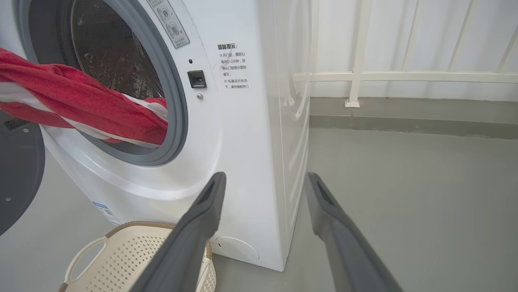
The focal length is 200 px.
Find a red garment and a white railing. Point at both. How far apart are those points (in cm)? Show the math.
Red garment: at (69, 101), depth ≈ 25.8 cm
White railing: at (357, 75), depth ≈ 86.3 cm
Difference in the image plane ≈ 74.1 cm
Depth difference = 86.3 - 25.8 = 60.5 cm
Straight-line distance = √(difference in the image plane² + depth difference²) = √(74.1² + 60.5²) = 95.7 cm
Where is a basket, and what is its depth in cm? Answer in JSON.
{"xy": [134, 240], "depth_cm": 48.3}
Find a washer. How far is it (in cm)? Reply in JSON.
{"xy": [213, 55], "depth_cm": 20.2}
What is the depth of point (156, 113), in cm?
35.6
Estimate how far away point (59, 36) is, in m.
0.323
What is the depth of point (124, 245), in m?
0.472
